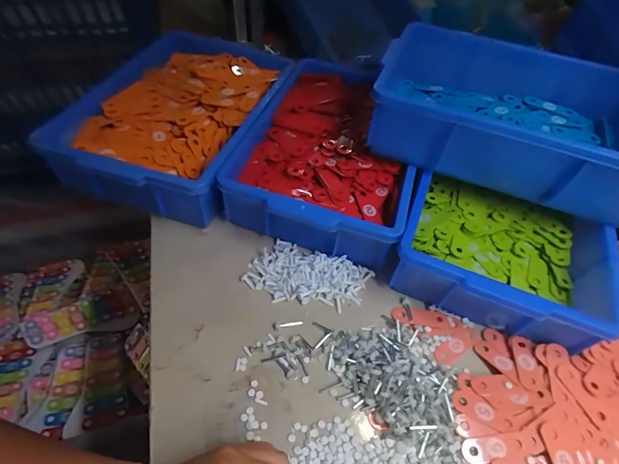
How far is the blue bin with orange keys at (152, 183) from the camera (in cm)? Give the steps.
Opposite edges: (193, 34), (108, 200)
Real size ≈ 30.0 cm
Size in pixels = √((193 − 108)² + (200 − 34)²) = 186 px
Focal length ≈ 360 px
Depth = focal length × real size ÷ size in pixels = 360 × 30.0 ÷ 186 = 58.1 cm
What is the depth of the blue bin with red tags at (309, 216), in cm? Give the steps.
Opposite edges: (219, 169), (405, 228)
Real size ≈ 30.5 cm
Size in pixels = √((405 − 219)² + (228 − 169)²) = 195 px
Depth = focal length × real size ÷ size in pixels = 360 × 30.5 ÷ 195 = 56.3 cm
